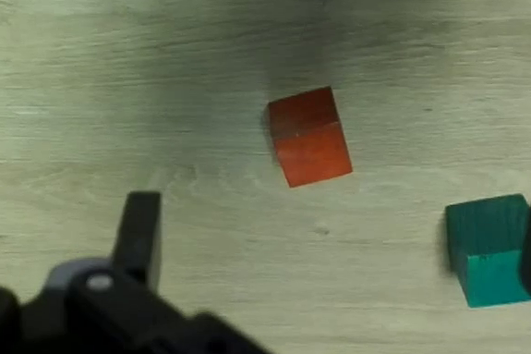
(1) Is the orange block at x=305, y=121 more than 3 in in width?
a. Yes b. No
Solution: b
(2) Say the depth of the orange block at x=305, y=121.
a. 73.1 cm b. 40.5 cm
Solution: b
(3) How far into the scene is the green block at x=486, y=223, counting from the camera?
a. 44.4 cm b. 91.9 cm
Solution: a
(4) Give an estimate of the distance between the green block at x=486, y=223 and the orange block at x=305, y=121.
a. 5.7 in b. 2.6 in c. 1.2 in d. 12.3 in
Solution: a
